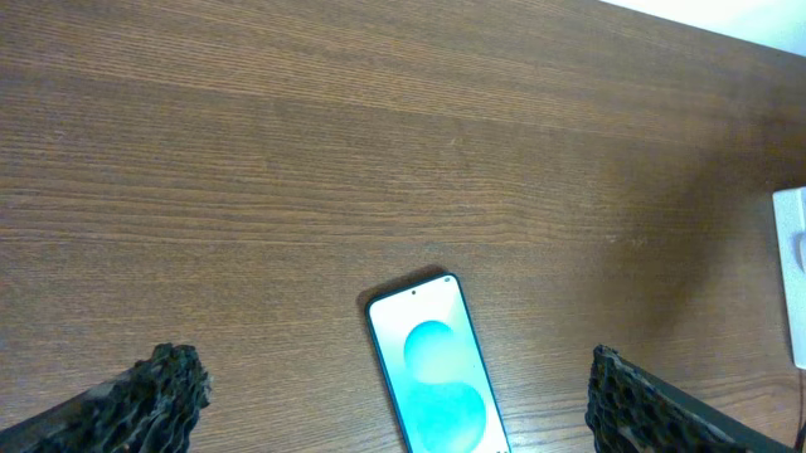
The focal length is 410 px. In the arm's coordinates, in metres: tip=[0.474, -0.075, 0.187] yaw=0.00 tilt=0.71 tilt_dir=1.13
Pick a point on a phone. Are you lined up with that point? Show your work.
Phone: at (426, 345)
Going straight down, the gripper lands at: (302, 323)
Error right in the picture ≈ 0.087 m
Error up in the picture ≈ -0.016 m
Picture right, in the arm's axes = (cos(yaw), sin(yaw)) = (cos(0.00), sin(0.00)) = (1.000, 0.000)
Picture up, in the arm's axes = (-sin(yaw), cos(yaw)) = (0.000, 1.000)
Move = error right × picture right + error up × picture up = 0.087 × (1.000, 0.000) + (-0.016) × (0.000, 1.000) = (0.087, -0.016) m
New position = tip + move = (0.474, -0.075) + (0.087, -0.016) = (0.561, -0.091) m
Distance to move = √(0.087² + (-0.016)²) = 0.088 m
Lined up (within 0.02 m)? 0.088 ≥ 0.02, so no
